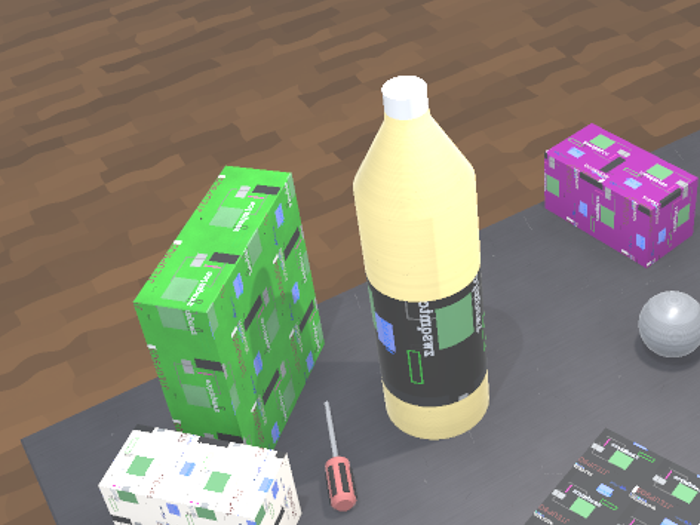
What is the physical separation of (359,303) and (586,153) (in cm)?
26.2

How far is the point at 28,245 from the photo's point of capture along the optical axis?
2.704 metres

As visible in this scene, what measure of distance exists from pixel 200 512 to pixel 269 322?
159 mm

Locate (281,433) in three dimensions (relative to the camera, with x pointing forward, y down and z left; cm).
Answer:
(95.1, 14.3, 5.7)

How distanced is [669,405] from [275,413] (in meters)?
0.325

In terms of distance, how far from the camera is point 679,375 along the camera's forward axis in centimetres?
94.3

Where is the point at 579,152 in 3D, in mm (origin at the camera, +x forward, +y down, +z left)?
(1080, -107, -221)

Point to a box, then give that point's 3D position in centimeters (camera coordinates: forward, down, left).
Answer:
[202, 499], at (81.7, 16.8, 10.5)

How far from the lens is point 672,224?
1.039m

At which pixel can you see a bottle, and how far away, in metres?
(423, 269), 0.804 metres

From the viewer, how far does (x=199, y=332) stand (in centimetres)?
80.6

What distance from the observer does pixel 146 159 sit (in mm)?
2917

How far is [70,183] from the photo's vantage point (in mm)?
2877

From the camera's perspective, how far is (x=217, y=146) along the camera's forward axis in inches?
115.16

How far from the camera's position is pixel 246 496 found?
813 millimetres

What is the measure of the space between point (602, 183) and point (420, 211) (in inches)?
12.89
